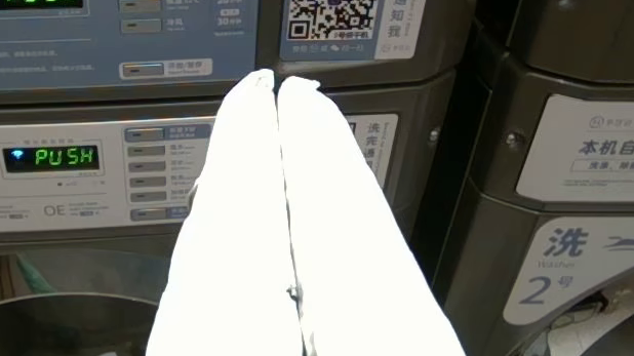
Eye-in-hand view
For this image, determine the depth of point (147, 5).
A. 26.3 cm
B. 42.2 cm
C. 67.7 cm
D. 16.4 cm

B.

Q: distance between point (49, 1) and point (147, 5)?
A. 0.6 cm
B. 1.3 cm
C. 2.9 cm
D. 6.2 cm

D.

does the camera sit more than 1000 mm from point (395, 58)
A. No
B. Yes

A.

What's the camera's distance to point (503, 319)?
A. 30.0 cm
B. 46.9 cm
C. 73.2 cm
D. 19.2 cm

C.

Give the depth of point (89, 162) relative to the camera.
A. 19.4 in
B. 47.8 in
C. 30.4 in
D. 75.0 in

A.

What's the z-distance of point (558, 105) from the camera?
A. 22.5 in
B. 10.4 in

A.

